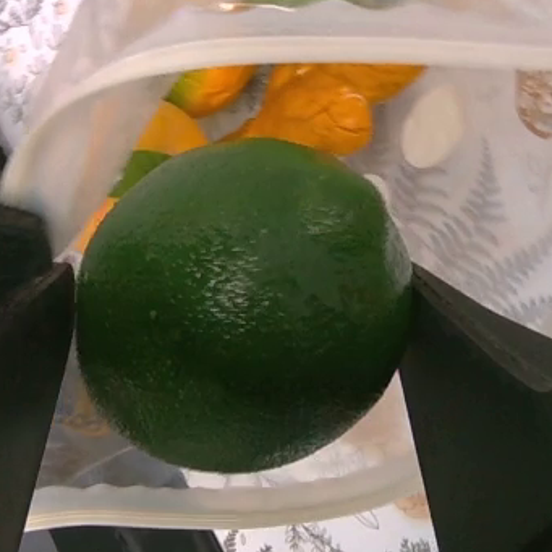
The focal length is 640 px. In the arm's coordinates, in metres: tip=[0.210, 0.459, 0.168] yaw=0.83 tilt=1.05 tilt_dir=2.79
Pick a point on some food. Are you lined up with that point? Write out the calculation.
Food: pixel (242, 332)
Spot straight below the gripper: (230, 275)
Offset right in the picture ≈ 0.027 m
Offset up in the picture ≈ -0.007 m
Picture right, in the arm's axes = (cos(yaw), sin(yaw)) = (cos(0.83), sin(0.83)) = (0.675, 0.738)
Picture up, in the arm's axes = (-sin(yaw), cos(yaw)) = (-0.738, 0.675)
Move = offset right * picture right + offset up * picture up = 0.027 * (0.675, 0.738) + (-0.007) * (-0.738, 0.675) = (0.023, 0.015) m
Target = tip + move = (0.210, 0.459) + (0.023, 0.015) = (0.233, 0.474) m
Distance to move = sqrt(0.023^2 + 0.015^2) = 0.027 m
Lined up (within 0.02 m)? 0.027 >= 0.02, so no
